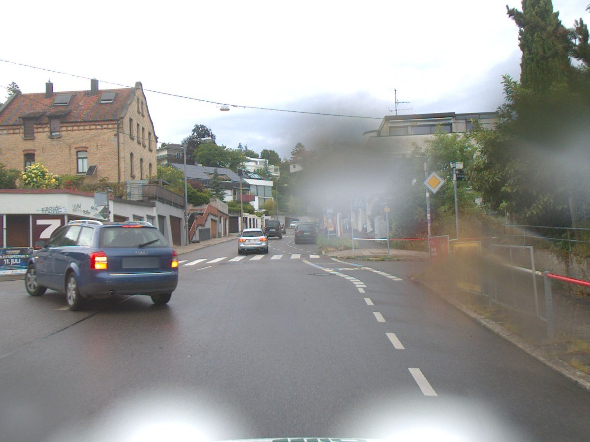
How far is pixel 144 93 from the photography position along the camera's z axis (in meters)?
57.8

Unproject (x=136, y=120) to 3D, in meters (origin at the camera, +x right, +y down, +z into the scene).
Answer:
(-14.78, -8.87, 55.24)

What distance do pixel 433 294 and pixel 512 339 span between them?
5289mm

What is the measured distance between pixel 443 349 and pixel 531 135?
618 cm

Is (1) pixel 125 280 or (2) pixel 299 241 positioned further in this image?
(2) pixel 299 241

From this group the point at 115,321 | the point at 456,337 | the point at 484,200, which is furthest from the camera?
the point at 484,200

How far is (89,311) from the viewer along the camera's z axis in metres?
9.51

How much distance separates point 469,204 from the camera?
33.9 m

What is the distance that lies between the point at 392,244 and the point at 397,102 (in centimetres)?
2012

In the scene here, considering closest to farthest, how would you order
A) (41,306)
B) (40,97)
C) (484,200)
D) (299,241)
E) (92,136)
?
(41,306), (484,200), (299,241), (92,136), (40,97)

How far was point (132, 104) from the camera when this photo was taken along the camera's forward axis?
178 feet

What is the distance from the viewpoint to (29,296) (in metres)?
12.0

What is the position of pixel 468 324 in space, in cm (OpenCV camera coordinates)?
(268, 153, 926)

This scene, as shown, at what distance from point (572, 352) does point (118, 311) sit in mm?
6710

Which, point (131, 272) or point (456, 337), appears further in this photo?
point (131, 272)

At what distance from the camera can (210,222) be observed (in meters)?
63.5

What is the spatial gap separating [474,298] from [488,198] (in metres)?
3.85

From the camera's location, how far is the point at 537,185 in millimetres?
12398

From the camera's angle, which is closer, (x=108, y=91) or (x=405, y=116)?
(x=405, y=116)

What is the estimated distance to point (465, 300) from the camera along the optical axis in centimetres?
1131

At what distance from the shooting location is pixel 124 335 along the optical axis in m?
7.88

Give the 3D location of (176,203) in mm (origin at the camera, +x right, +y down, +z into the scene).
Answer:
(-9676, -1327, 48642)

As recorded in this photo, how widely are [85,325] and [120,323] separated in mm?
537
